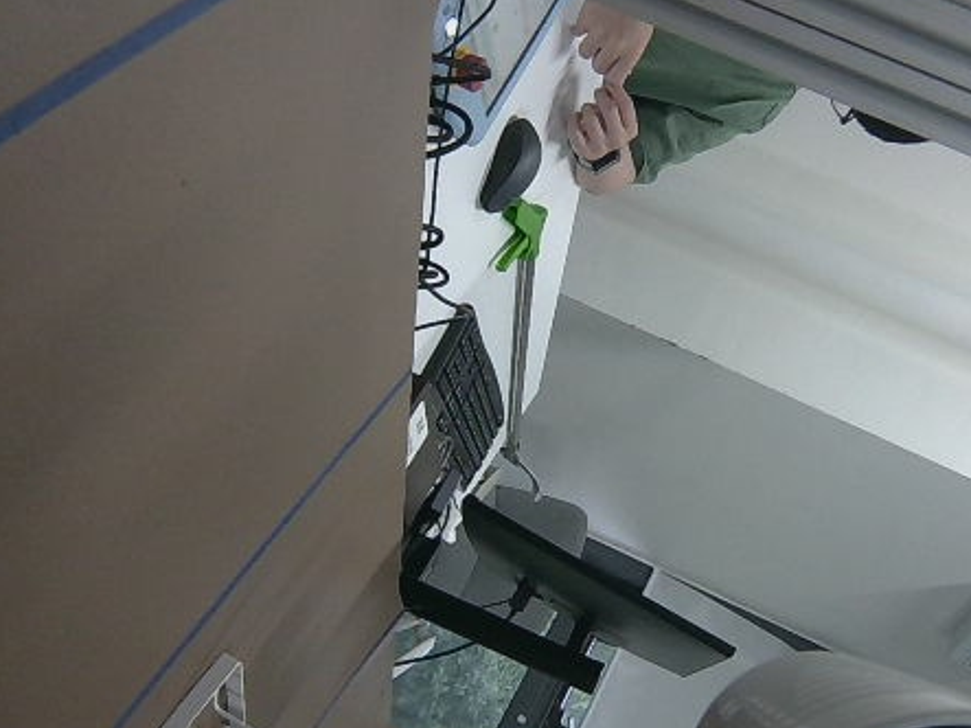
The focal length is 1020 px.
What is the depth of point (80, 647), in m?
0.515
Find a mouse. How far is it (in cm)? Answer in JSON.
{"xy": [513, 169], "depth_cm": 109.9}
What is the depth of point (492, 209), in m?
1.127
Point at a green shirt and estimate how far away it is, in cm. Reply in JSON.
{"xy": [698, 99], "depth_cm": 146.5}
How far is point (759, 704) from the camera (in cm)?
25.0
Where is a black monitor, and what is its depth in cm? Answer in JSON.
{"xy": [614, 610], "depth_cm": 109.4}
